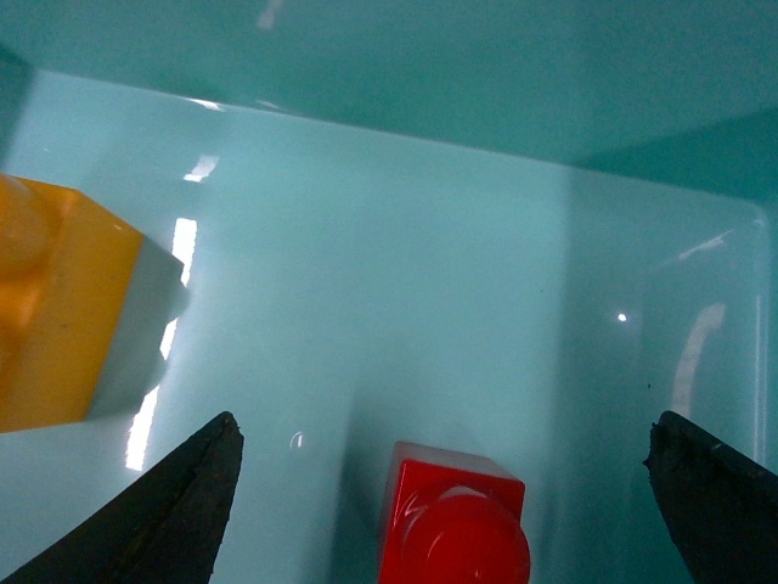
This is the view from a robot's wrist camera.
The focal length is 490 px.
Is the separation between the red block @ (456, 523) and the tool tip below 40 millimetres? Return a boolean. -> true
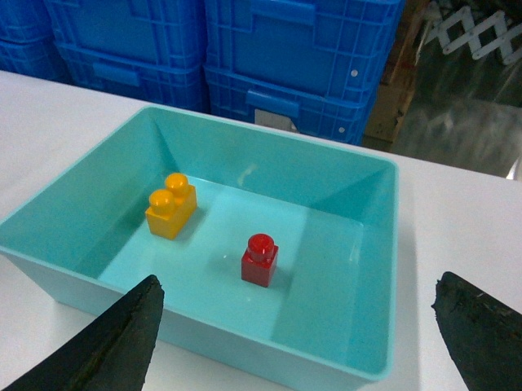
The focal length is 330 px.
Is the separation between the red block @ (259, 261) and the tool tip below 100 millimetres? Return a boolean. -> false
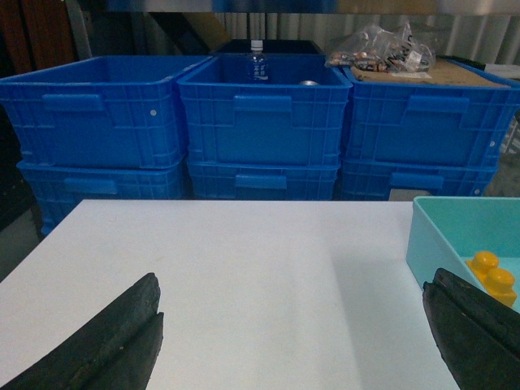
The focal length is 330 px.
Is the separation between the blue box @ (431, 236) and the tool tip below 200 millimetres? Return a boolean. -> false
